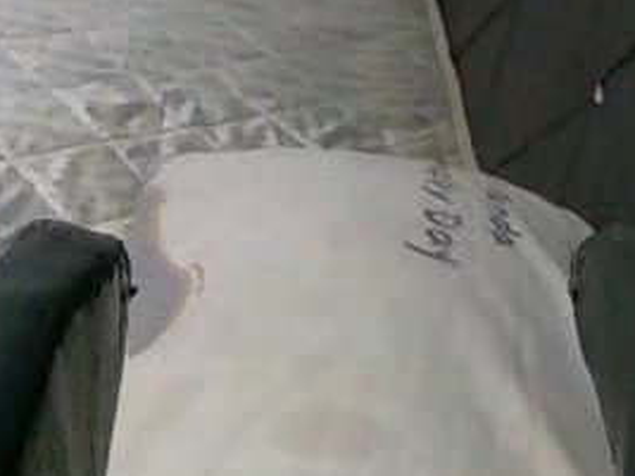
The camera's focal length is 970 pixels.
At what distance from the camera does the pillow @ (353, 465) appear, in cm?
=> 40.5
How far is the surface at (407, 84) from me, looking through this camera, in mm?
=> 1069
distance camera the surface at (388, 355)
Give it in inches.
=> 18.1
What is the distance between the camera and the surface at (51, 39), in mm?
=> 921
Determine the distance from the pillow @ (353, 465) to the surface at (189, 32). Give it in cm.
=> 70.4
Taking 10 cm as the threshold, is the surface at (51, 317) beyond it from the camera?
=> No.
